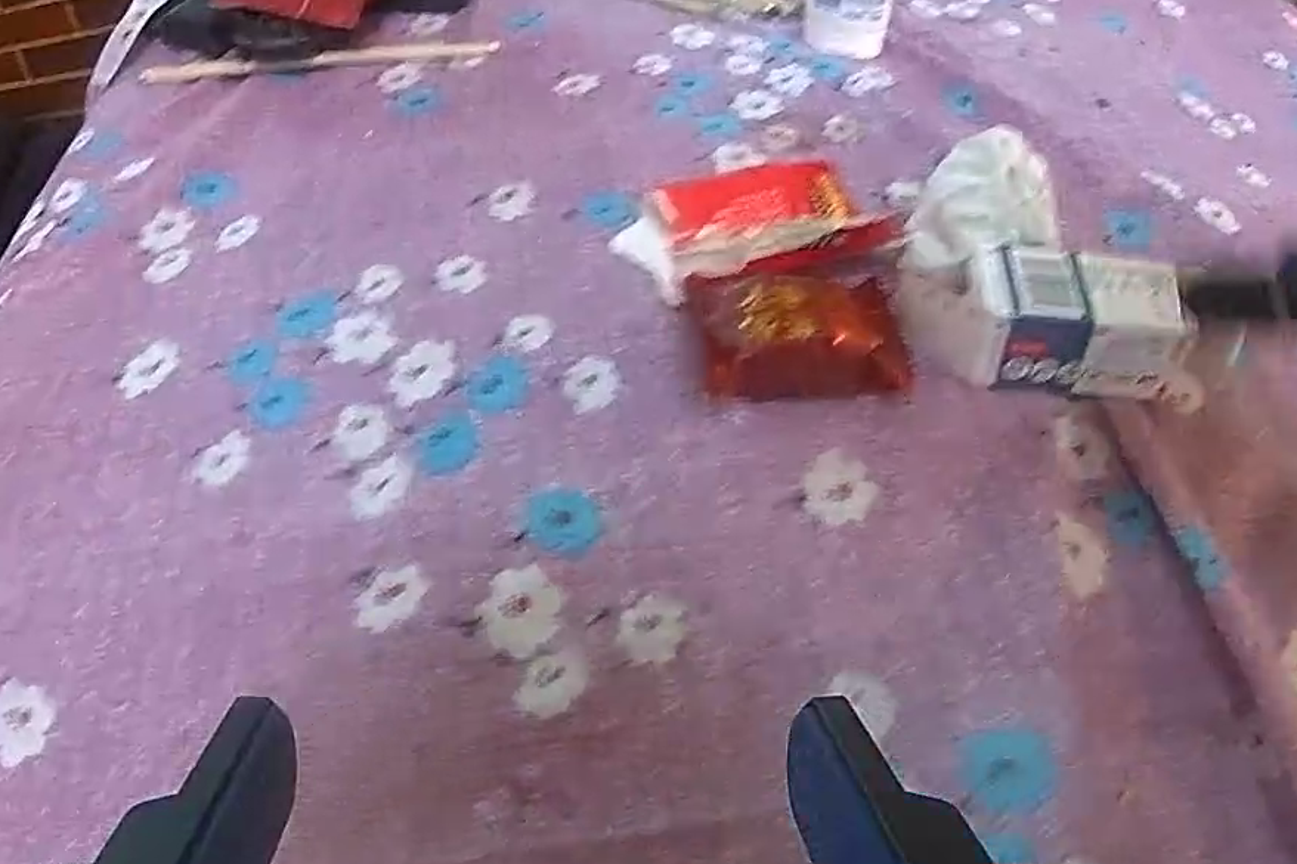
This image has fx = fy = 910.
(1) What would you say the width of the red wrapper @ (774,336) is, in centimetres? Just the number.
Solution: 3.7
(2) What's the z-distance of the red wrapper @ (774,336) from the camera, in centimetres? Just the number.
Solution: 25.9
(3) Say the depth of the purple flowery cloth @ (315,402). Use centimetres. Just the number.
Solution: 29.1
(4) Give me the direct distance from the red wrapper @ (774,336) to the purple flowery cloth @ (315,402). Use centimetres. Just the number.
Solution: 14.7
